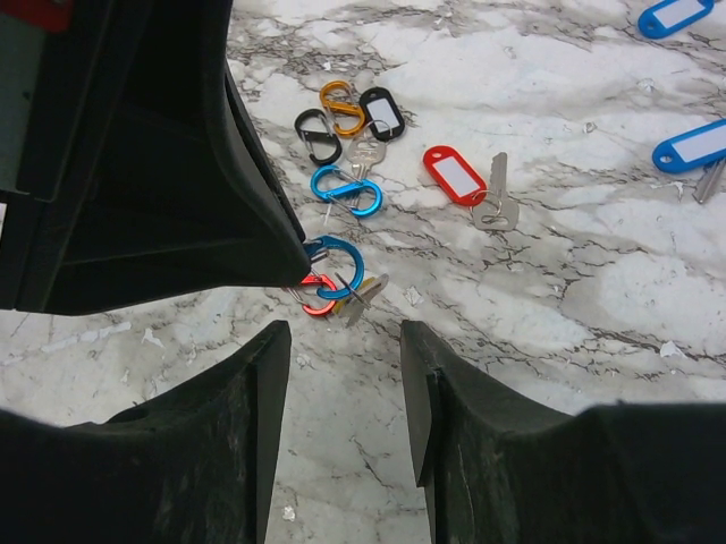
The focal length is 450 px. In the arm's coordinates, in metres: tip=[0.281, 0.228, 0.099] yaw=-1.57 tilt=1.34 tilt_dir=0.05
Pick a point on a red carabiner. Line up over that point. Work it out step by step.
Red carabiner: pixel (323, 311)
Spot straight below the gripper: (344, 328)
Offset right in the image ≈ -0.032 m
Offset up in the image ≈ 0.040 m
Image right, in the arm's axes = (cos(yaw), sin(yaw)) = (cos(-1.57), sin(-1.57)) = (0.001, -1.000)
Image up, in the arm's axes = (-sin(yaw), cos(yaw)) = (1.000, 0.001)
Move = offset right × image right + offset up × image up = -0.032 × (0.001, -1.000) + 0.040 × (1.000, 0.001) = (0.040, 0.032) m
Goal = tip + move = (0.281, 0.228) + (0.040, 0.032) = (0.321, 0.260) m
Distance to move = √(0.040² + 0.032²) = 0.051 m
Lined up to begin with (within 0.02 m)? 0.051 ≥ 0.02, so no
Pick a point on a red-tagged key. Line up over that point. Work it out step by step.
Red-tagged key: pixel (447, 167)
Spot straight below the gripper: (344, 328)
Offset right in the image ≈ 0.043 m
Offset up in the image ≈ 0.123 m
Image right, in the arm's axes = (cos(yaw), sin(yaw)) = (cos(-1.57), sin(-1.57)) = (0.001, -1.000)
Image up, in the arm's axes = (-sin(yaw), cos(yaw)) = (1.000, 0.001)
Move = offset right × image right + offset up × image up = 0.043 × (0.001, -1.000) + 0.123 × (1.000, 0.001) = (0.123, -0.043) m
Goal = tip + move = (0.281, 0.228) + (0.123, -0.043) = (0.404, 0.185) m
Distance to move = √(0.123² + (-0.043)²) = 0.130 m
Lined up to begin with (within 0.02 m)? 0.130 ≥ 0.02, so no
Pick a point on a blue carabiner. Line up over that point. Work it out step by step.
Blue carabiner: pixel (352, 189)
Spot straight below the gripper: (344, 328)
Offset right in the image ≈ -0.015 m
Offset up in the image ≈ 0.115 m
Image right, in the arm's axes = (cos(yaw), sin(yaw)) = (cos(-1.57), sin(-1.57)) = (0.001, -1.000)
Image up, in the arm's axes = (-sin(yaw), cos(yaw)) = (1.000, 0.001)
Move = offset right × image right + offset up × image up = -0.015 × (0.001, -1.000) + 0.115 × (1.000, 0.001) = (0.115, 0.015) m
Goal = tip + move = (0.281, 0.228) + (0.115, 0.015) = (0.396, 0.243) m
Distance to move = √(0.115² + 0.015²) = 0.116 m
Lined up to begin with (within 0.02 m)? 0.116 ≥ 0.02, so no
